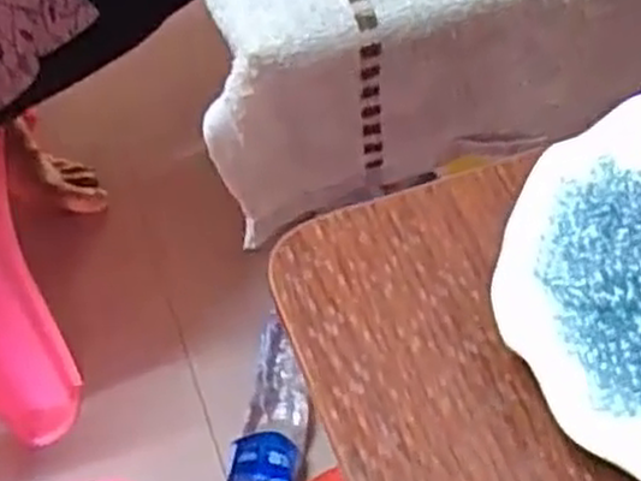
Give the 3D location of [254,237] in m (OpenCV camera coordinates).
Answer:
(-0.039, -0.001, 0.561)

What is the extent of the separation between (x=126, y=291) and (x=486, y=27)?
660 mm

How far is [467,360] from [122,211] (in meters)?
0.763

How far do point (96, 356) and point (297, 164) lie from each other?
0.593m

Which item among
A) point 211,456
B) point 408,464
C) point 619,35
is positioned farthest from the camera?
point 211,456

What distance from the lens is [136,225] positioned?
1.060 metres

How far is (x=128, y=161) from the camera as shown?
1.028 metres

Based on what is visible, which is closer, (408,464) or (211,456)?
(408,464)

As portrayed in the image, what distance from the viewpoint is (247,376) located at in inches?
36.77

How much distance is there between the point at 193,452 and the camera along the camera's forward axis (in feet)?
3.021

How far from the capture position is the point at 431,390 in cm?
34.2

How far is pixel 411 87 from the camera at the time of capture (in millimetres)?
533

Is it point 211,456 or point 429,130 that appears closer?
point 429,130

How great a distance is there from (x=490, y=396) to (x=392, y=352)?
0.132 feet

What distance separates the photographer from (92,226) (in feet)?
3.458

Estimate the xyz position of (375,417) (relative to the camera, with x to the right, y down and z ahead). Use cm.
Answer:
(2.0, 6.5, 33.4)

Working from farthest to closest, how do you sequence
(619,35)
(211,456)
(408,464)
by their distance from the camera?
(211,456), (619,35), (408,464)

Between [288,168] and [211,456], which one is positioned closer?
[288,168]

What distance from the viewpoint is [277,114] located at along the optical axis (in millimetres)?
522

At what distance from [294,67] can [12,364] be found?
0.473 m

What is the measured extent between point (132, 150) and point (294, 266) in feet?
2.220

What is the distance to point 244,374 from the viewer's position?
36.95 inches

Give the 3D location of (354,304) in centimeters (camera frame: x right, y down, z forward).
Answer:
(1.4, 2.6, 36.8)
